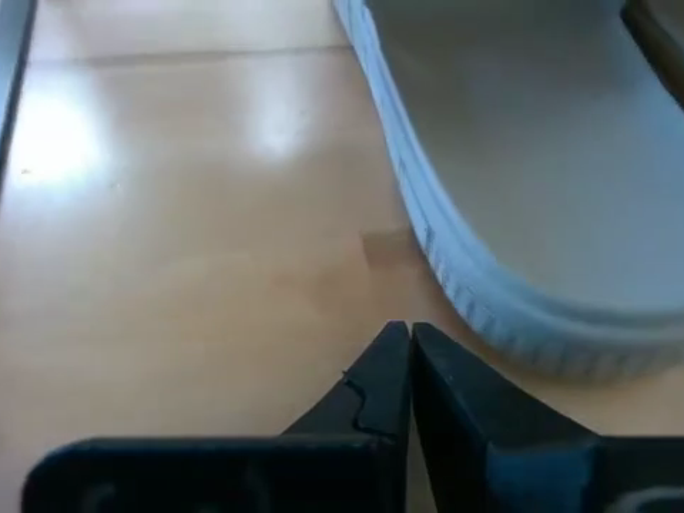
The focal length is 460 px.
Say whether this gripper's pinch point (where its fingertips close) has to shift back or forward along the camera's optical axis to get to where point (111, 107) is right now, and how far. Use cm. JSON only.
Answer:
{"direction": "forward", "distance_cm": 5.5}

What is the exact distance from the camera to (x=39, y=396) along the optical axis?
11.5cm

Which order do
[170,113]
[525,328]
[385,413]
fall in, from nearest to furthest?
[385,413], [525,328], [170,113]

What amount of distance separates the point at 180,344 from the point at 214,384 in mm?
14

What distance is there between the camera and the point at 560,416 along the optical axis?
6.1 cm

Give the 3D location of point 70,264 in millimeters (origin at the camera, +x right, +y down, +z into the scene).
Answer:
(-75, 2, 131)

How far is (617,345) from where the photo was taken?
0.101m

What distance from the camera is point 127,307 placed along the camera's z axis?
0.126 meters

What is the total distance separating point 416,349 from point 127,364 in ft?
0.246

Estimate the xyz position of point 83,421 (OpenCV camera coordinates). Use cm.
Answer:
(-6.2, 4.0, 11.3)

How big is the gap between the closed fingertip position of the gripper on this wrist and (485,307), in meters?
0.020

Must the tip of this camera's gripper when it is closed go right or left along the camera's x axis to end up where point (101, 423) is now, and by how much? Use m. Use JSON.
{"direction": "left", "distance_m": 0.074}

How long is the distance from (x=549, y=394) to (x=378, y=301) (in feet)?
0.168

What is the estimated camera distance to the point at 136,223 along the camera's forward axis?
0.138 m

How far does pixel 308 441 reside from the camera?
0.035 m

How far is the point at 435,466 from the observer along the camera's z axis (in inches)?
3.10

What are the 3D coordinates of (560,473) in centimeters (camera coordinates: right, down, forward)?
(1.9, 1.9, 3.9)

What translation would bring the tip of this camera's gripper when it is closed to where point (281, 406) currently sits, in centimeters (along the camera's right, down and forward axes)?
(-3.1, 1.7, 0.5)

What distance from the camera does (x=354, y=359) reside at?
0.395 ft

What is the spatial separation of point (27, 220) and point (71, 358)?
46 mm

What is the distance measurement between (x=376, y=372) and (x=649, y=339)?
0.221ft

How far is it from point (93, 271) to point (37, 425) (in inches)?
1.59

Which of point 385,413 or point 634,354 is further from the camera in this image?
point 634,354

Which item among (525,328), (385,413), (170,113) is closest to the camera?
(385,413)

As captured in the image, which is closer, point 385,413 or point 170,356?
point 385,413

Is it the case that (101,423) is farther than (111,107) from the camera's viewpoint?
No

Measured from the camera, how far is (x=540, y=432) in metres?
0.056
